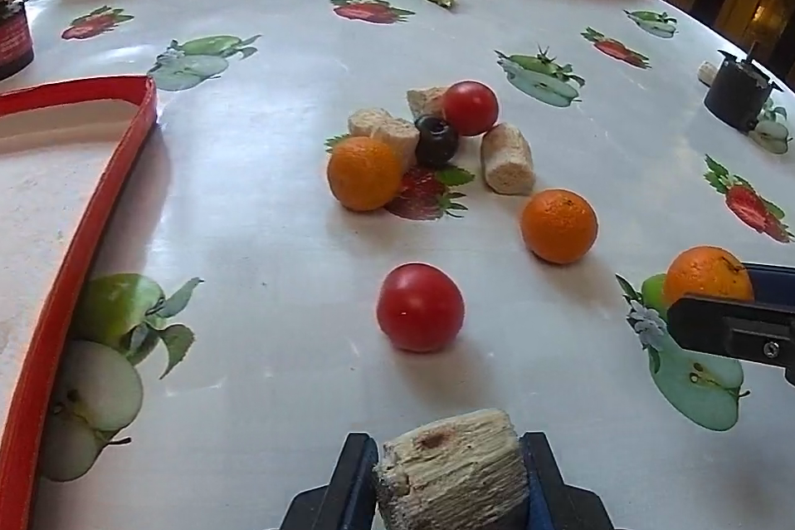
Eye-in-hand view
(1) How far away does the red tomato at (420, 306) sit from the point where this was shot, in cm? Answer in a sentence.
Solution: The range from the camera to the red tomato at (420, 306) is 17.8 cm.
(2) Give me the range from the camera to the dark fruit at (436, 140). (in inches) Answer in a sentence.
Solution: In this image, the depth of the dark fruit at (436, 140) is roughly 10.0 in.
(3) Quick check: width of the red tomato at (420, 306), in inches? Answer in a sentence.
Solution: The real-world width of the red tomato at (420, 306) is close to 1.3 in.
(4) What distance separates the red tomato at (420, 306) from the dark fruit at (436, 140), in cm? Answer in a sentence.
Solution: A straight line from the red tomato at (420, 306) to the dark fruit at (436, 140) would be 11.6 cm long.
